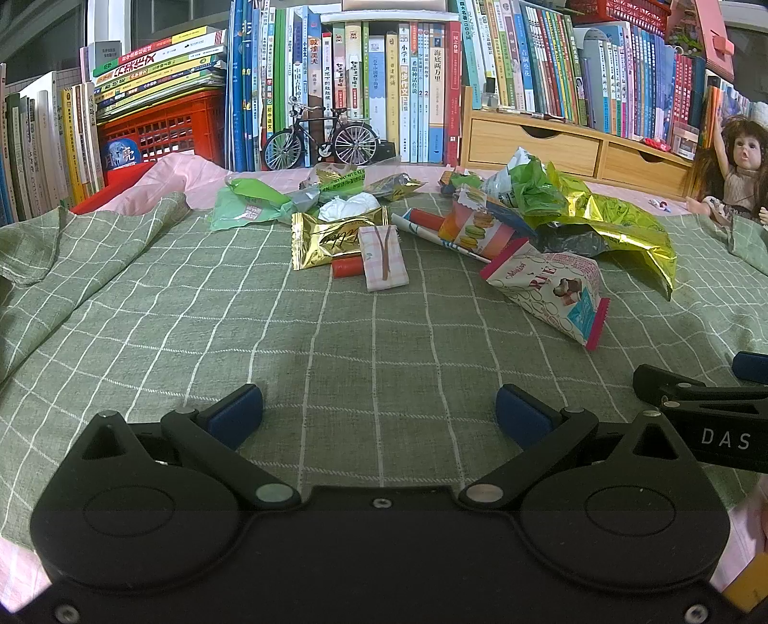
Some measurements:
Listing the pink-edged white pouch and the shiny gold wrapper at (327,238) by position from left to right, someone accidentally reversed the order. Which ended up last, the shiny gold wrapper at (327,238) or the pink-edged white pouch?
the shiny gold wrapper

From the camera's viewpoint, on which side of the pink-edged white pouch is the long white stick wrapper at (432,233) located: right or left?
left

